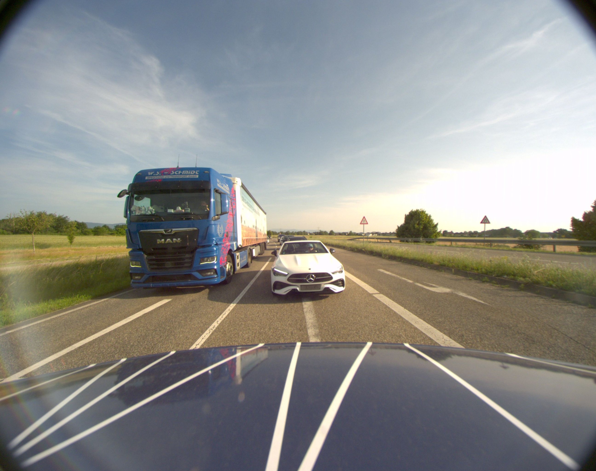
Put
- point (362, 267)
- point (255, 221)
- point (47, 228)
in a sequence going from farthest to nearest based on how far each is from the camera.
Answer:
point (47, 228) > point (255, 221) > point (362, 267)

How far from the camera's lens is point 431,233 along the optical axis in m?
31.3

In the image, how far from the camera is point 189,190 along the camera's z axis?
19.0ft

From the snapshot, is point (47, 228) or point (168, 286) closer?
point (168, 286)

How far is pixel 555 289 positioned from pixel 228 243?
8.78 m

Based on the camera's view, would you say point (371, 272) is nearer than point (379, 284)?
No

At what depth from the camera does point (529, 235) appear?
1968cm

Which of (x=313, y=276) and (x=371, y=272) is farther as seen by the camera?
(x=371, y=272)

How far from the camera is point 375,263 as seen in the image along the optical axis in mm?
11542

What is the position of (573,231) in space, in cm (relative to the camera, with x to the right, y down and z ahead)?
(2399, -55, 1831)

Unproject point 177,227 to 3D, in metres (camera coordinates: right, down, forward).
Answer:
(-3.21, -0.26, 5.53)

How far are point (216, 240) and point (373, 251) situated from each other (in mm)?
11989

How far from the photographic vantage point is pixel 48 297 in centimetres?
652

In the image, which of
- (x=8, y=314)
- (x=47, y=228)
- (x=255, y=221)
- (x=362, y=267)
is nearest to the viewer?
(x=8, y=314)

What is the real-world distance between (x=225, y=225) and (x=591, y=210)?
98.0ft

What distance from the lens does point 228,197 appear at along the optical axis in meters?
7.70

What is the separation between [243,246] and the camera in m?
9.03

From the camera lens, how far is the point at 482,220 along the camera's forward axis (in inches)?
716

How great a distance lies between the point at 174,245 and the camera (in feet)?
17.9

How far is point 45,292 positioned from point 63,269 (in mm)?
6902

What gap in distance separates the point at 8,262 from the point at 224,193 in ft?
79.5

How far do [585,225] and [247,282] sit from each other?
28118 millimetres

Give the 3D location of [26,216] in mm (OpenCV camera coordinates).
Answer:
(-25638, -2047, 19682)
